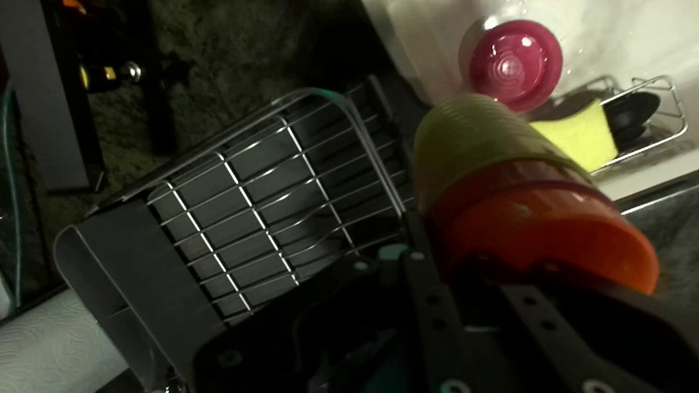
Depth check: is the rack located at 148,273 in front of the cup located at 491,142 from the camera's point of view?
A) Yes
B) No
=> B) No
